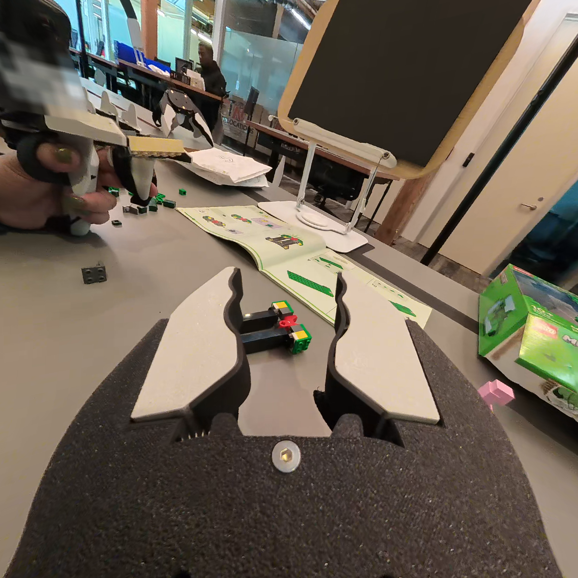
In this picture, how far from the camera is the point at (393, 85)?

The point at (393, 85) has a depth from the camera of 39.0 centimetres.

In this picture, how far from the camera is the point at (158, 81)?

The point at (158, 81) has a depth from the camera of 265.7 centimetres.

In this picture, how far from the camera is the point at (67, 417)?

The point at (67, 417) has a depth from the camera of 13.2 centimetres.

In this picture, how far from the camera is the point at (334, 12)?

The point at (334, 12) has a depth from the camera of 43.1 centimetres.

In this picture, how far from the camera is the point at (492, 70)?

The point at (492, 70) has a depth from the camera of 33.3 centimetres.

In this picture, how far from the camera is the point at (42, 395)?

The point at (42, 395) has a depth from the camera of 13.6 centimetres.

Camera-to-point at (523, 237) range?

The range from the camera to the point at (523, 237) is 280.3 centimetres.

